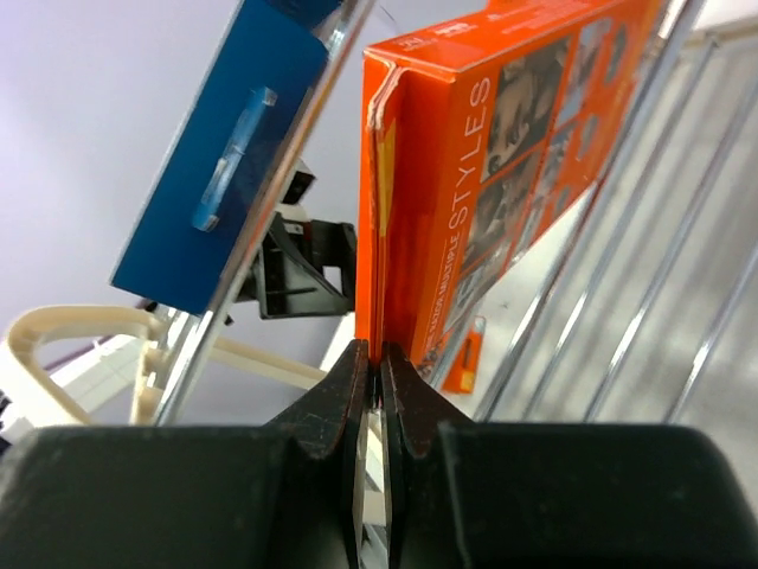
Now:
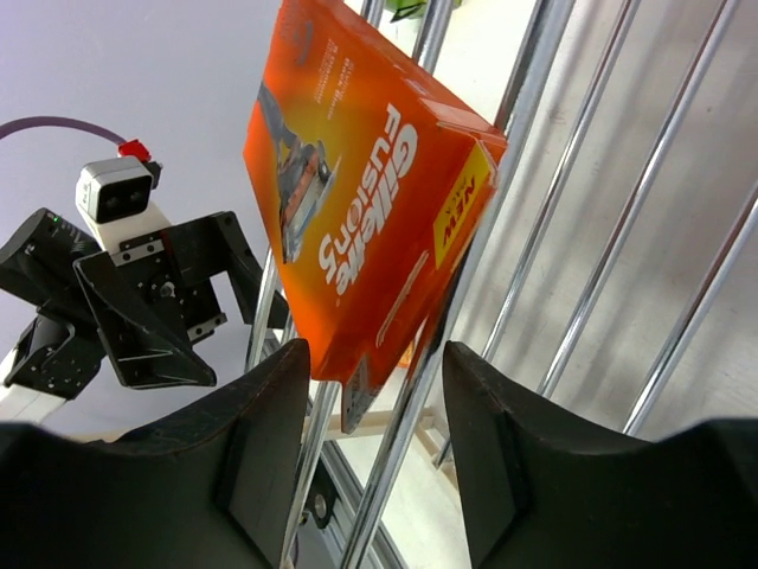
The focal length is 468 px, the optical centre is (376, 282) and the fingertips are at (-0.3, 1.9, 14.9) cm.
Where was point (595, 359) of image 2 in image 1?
[652, 353]
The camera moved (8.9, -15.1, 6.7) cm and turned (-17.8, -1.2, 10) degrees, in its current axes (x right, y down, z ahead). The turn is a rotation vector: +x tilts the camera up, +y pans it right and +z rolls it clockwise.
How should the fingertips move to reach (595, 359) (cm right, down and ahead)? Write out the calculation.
Same point in image 1: (652, 353)
Lens distortion: small
Corrected for the turn = (652, 353) rotated by (17.8, 1.2, -10) degrees = (666, 155)
Parallax in y = 155 - 359 = -204 px
Pixels from centre = 155 - 282 = -127 px
Depth = (focal length · move down - pixels from centre · move ahead) / parallax = (468 · (-15.1) - (-127) · 6.7) / (-204) = (-7066.8 - (-850.9)) / (-204) = -6215.9 / (-204) = 30.5 cm
Right of the camera = (x - centre x) · depth / focal length = (595 - 376) · 30.5 / 468 = 14.3 cm
Down from the camera = (y - centre y) · depth / focal length = (359 - 282) · 30.5 / 468 = 5.0 cm
Offset = (right, down, depth) - fingertips = (14.3, 5.0, 30.5) - (-0.3, 1.9, 14.9) = (14.6, 3.1, 15.6) cm
Between the fingers? no
